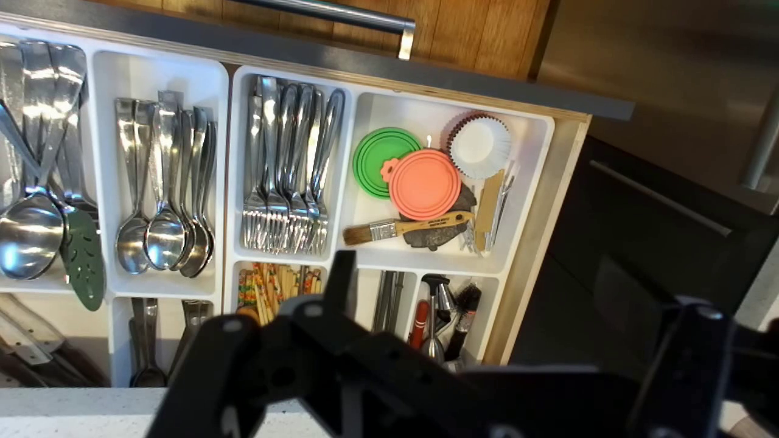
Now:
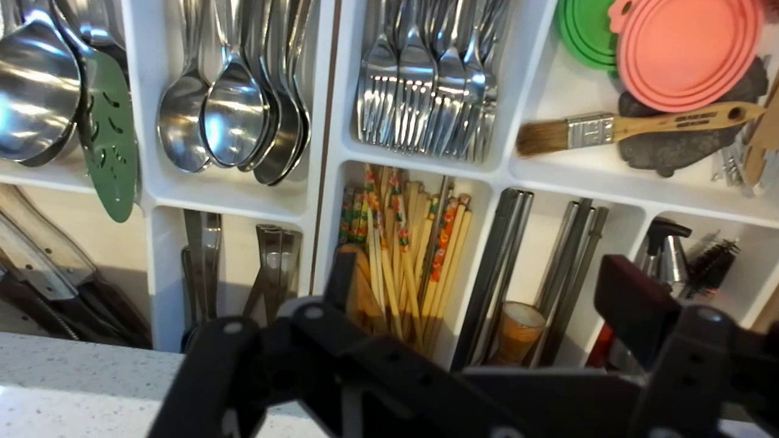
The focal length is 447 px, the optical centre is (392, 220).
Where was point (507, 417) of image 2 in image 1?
on the gripper
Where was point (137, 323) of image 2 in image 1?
[95, 374]
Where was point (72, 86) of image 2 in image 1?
[58, 230]
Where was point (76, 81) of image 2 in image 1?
[61, 228]
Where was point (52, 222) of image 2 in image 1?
[33, 311]
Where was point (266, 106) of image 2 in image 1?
[186, 231]
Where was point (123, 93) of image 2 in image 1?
[93, 233]
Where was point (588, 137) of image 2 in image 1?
[382, 234]
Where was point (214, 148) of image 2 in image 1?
[153, 259]
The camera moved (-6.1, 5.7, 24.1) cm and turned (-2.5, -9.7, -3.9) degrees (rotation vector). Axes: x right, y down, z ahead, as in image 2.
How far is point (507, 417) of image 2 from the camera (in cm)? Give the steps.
Match in image 1: it moves with the camera, so can't triangulate
Depth: about 7.3 cm
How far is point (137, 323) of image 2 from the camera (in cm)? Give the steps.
Match in image 1: (95, 374)
Lens distortion: small
Without the rotation = (95, 374) rotated by (2.5, 9.7, 3.9) degrees = (189, 324)
Disparity in x = 189 - 137 = 52 px
Pixels from centre = 189 - 392 = -203 px
Depth = (focal length * move right - pixels from centre * move ahead) / disparity = (447 * (-6.1) - (-203) * 24.1) / 52 = (-2726.7 - (-4892.3)) / 52 = 2165.6 / 52 = 41.6 cm
